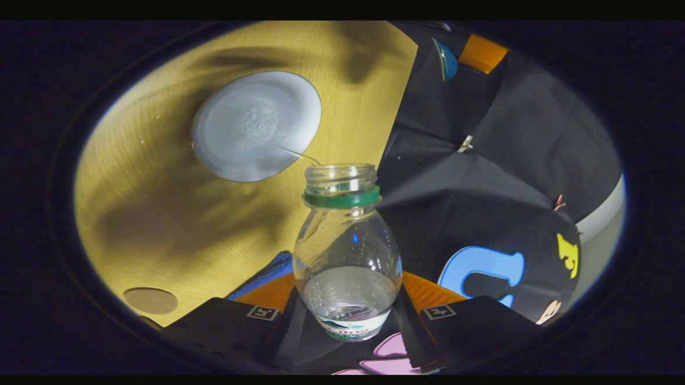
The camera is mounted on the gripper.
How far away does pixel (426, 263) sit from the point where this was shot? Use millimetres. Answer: I'd estimate 453 mm.
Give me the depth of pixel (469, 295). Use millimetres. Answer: About 304 mm from the camera.
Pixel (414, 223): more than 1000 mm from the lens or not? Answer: nope
